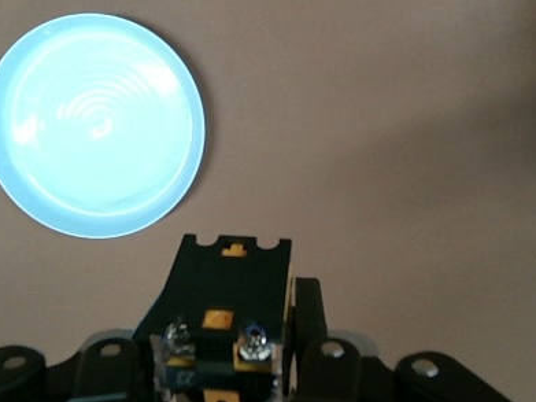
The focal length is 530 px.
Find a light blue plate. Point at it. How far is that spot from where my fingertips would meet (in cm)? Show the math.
Where the fingertips would meet: at (239, 326), depth ≈ 16.4 cm
Light blue plate: at (93, 113), depth ≈ 44.3 cm
Forward = object depth − fingertip depth = 44.3 − 16.4 = 27.9 cm
Right of the fingertips ≈ -13.9 cm
Down from the fingertips ≈ -7.2 cm
Straight-line distance = √(forward² + right² + down²) = √(27.9² + (-13.9)² + (-7.2)²) = 32.0 cm
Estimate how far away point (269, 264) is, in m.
0.131
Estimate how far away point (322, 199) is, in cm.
45.4
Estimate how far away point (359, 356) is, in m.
0.116
